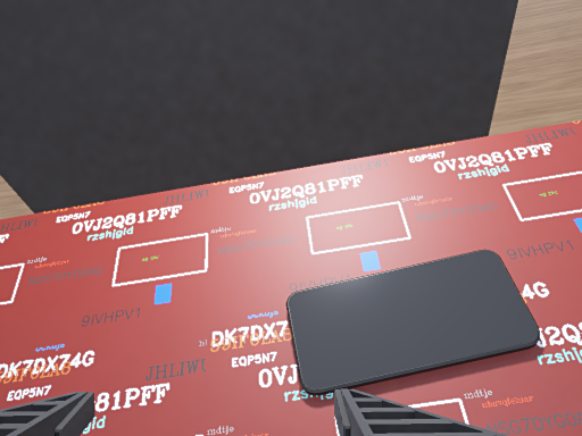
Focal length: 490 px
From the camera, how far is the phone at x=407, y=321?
31.8 cm

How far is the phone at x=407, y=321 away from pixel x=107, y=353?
20.9 cm

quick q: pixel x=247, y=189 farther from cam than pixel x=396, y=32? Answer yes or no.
no

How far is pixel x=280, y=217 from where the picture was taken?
39.9 cm

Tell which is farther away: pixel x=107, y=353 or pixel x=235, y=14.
pixel x=235, y=14

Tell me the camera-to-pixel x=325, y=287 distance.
34.2 cm

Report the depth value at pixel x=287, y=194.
41.4 cm

